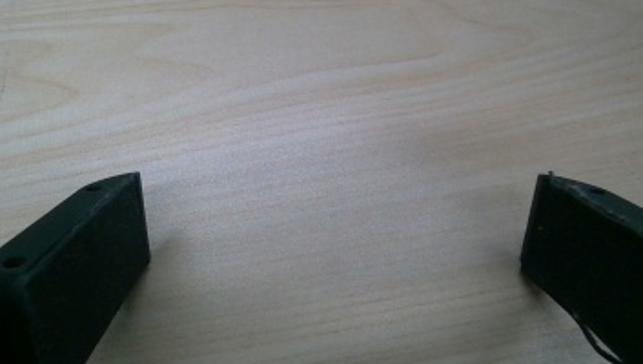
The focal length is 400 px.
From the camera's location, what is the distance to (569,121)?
0.391ft

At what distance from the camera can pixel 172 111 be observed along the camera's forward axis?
116 millimetres

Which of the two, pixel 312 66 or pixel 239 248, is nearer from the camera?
pixel 239 248

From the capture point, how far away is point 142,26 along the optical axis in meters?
0.130

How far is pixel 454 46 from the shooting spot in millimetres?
130

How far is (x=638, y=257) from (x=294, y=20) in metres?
0.112

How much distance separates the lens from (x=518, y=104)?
121 millimetres

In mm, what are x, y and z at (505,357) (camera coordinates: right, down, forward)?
(41, 39, 92)

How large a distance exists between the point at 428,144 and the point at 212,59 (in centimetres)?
7.3

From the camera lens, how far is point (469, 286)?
9.8 centimetres

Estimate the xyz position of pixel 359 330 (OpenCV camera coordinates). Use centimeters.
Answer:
(0.9, 3.4, 9.2)

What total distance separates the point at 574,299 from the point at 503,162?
0.044 metres

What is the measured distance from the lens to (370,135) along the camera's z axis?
0.376 feet

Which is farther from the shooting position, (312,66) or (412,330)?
(312,66)

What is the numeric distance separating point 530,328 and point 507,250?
0.060ft

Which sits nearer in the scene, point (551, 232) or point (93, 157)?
point (551, 232)

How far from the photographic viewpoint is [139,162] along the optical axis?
108 mm

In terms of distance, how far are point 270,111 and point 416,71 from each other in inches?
1.88

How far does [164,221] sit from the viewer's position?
0.101m

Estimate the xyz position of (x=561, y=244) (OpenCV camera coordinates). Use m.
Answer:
(0.047, 0.012, 0.080)
